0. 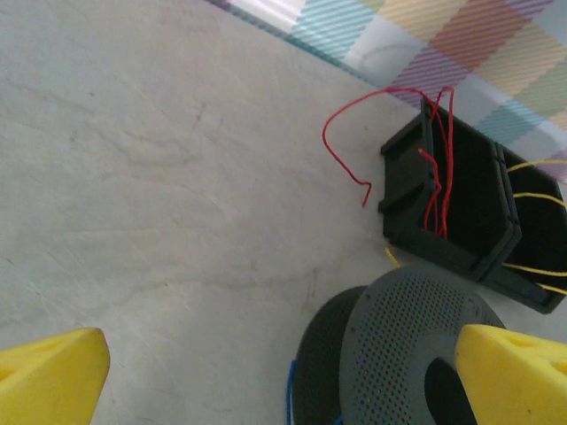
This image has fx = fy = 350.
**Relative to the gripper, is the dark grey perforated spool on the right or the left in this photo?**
Right

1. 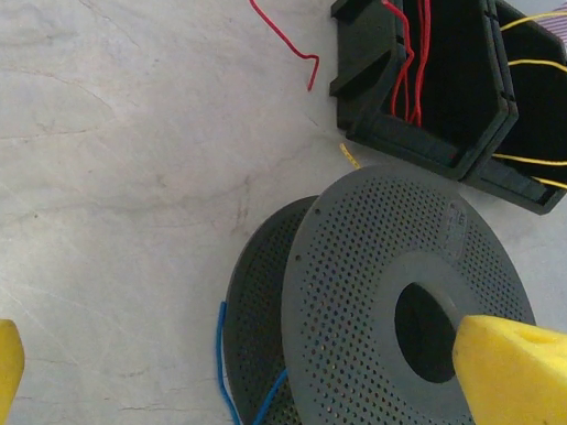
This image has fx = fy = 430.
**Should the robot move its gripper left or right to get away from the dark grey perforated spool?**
Left

